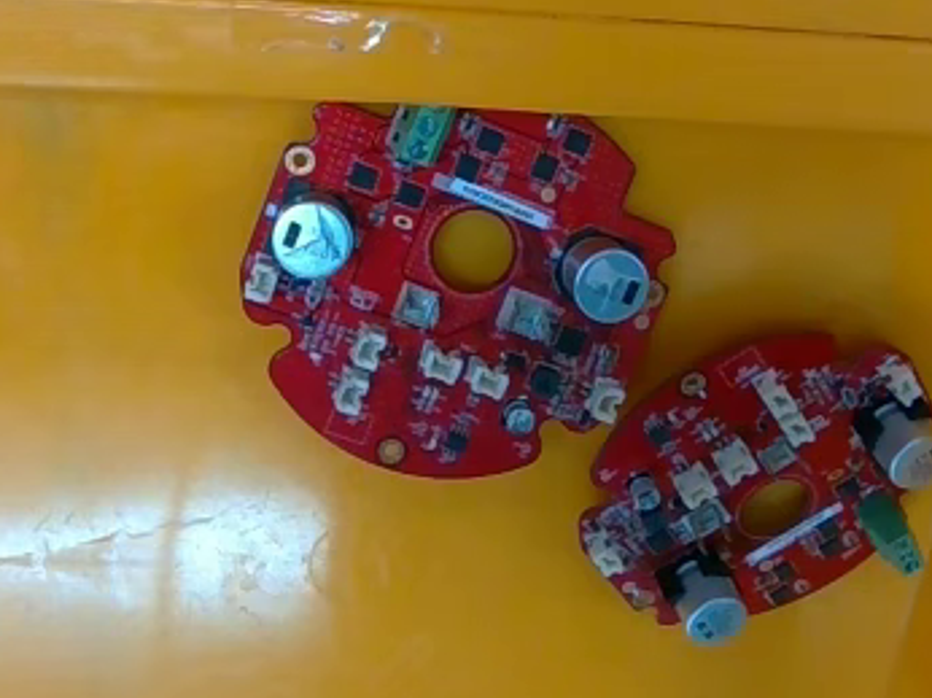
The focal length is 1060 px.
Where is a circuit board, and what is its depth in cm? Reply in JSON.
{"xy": [348, 233], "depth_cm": 21.9}
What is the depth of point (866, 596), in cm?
28.7
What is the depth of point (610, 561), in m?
0.262
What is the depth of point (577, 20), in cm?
16.0
